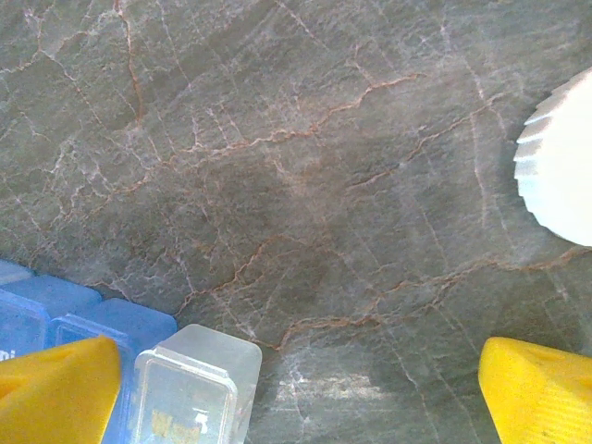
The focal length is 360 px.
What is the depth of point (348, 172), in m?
0.096
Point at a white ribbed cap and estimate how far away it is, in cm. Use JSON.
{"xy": [553, 154], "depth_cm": 7.2}
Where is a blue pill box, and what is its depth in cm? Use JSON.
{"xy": [134, 326], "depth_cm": 10.1}
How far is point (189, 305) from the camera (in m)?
0.113
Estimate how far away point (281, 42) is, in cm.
9.7
